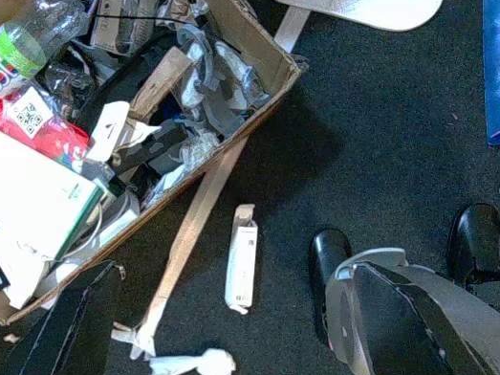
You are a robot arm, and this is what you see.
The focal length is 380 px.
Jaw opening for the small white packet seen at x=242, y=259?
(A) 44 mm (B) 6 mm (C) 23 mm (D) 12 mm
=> (A)
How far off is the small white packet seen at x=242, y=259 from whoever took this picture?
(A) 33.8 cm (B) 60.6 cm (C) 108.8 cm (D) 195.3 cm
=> (B)
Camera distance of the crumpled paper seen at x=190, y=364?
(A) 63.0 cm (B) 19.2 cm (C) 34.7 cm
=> (A)
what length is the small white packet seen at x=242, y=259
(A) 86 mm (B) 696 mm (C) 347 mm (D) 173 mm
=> (D)
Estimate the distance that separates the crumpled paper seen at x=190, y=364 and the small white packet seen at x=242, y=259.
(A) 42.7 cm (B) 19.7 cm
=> (B)
